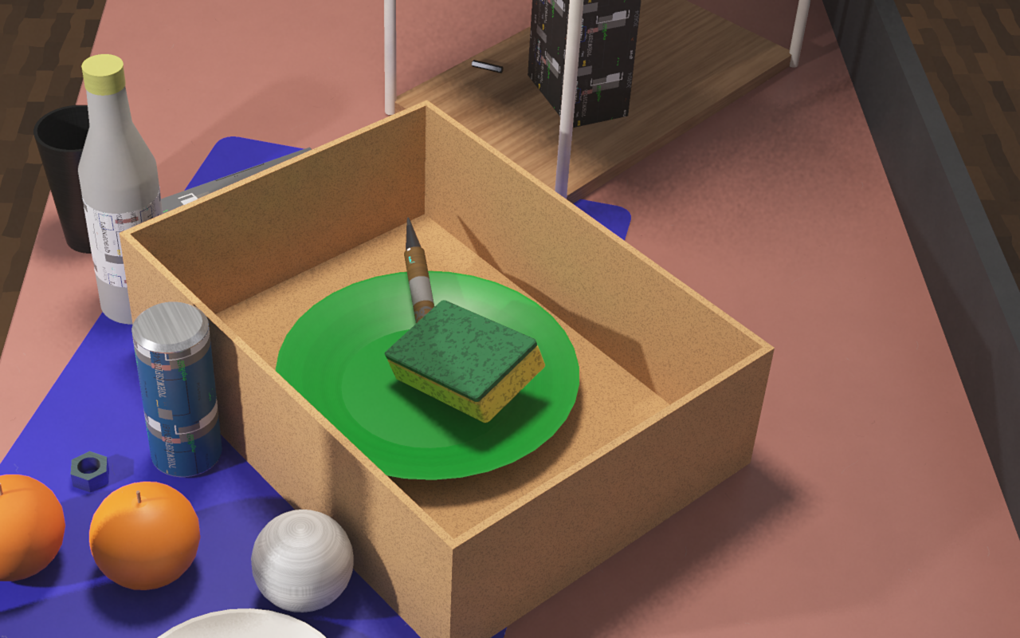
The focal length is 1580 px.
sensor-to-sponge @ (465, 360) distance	1.2 meters
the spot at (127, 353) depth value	1.3 meters
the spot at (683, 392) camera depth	1.2 meters
